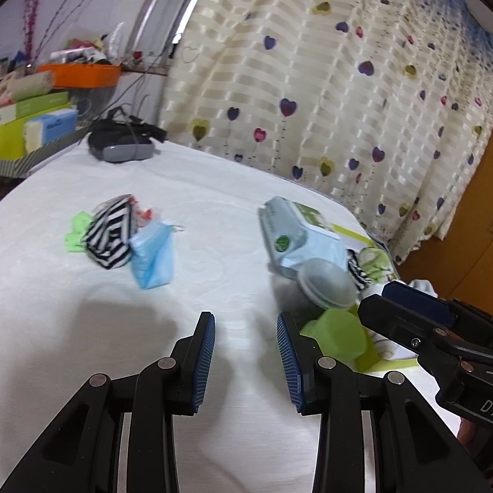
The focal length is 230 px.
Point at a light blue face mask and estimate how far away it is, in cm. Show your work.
Pixel: (152, 256)
Opposite edges: (151, 222), (152, 288)
Span in the image = sqrt((152 - 151)^2 + (288 - 222)^2) = 66 px
Real span: about 6.2 cm
Depth = focal length * real span / span in the image = 230 * 6.2 / 66 = 21.6 cm
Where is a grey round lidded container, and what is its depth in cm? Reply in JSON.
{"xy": [325, 284], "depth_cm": 22.5}
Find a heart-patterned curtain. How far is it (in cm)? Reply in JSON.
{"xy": [321, 95], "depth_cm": 56.3}
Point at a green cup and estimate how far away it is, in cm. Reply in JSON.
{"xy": [336, 334], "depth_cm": 17.6}
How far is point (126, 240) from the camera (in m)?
0.210
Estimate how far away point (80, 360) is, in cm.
13.6
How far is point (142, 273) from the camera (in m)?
0.202
